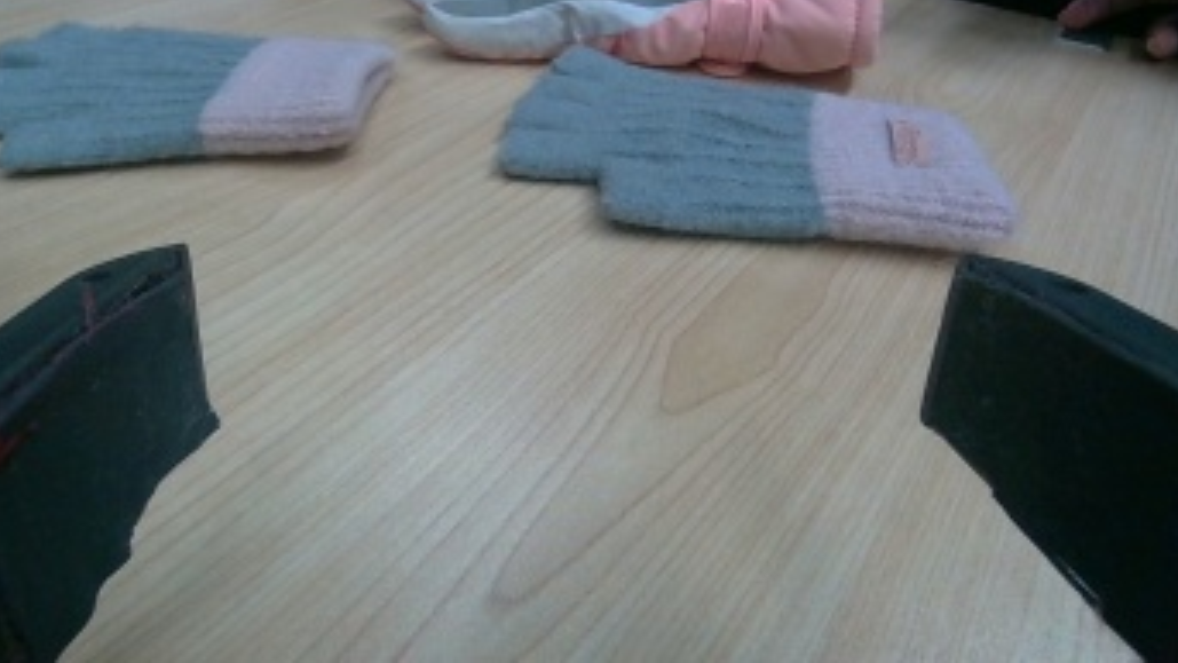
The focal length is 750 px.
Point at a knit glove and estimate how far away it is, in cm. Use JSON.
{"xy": [719, 156], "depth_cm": 23.7}
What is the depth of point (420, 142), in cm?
26.6
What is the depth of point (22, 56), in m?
0.29
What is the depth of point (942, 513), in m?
0.15
